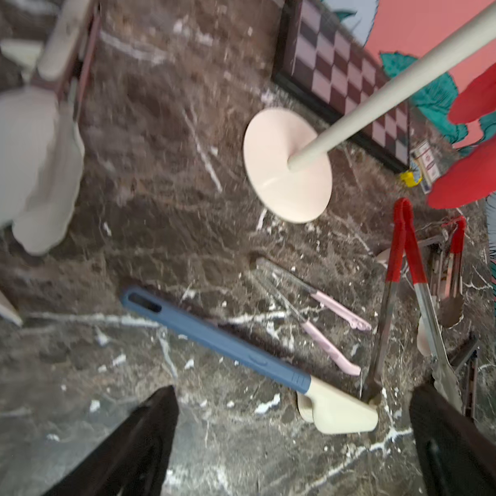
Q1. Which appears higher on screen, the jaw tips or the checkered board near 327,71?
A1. the checkered board near 327,71

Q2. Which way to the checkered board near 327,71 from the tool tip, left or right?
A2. right

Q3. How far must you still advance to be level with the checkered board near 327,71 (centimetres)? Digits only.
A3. 38.6

